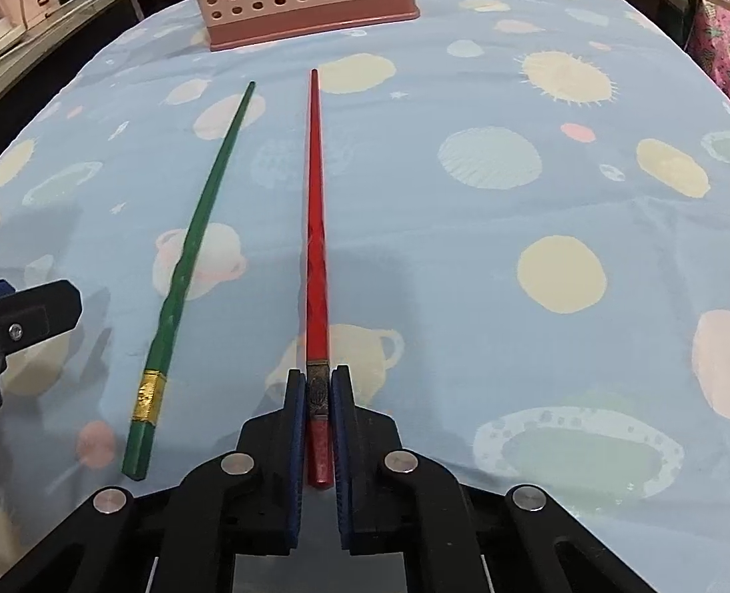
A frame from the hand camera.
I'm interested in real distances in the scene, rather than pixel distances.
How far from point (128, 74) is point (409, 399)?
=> distance from point (409, 399) to point (128, 74) is roughly 39 centimetres
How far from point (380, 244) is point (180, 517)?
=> distance from point (180, 517) to point (380, 244) is roughly 12 centimetres
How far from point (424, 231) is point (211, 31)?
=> distance from point (211, 31) to point (424, 231) is roughly 29 centimetres
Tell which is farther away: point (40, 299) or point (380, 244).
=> Given point (40, 299) and point (380, 244), the farther one from the lens is point (380, 244).
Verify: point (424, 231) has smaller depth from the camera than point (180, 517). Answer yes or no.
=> No.
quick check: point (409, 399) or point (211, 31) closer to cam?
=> Comparing point (409, 399) and point (211, 31), the smaller distance from the camera belongs to point (409, 399).
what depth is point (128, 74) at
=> Relative to the camera, point (128, 74) sits at a depth of 31 centimetres.
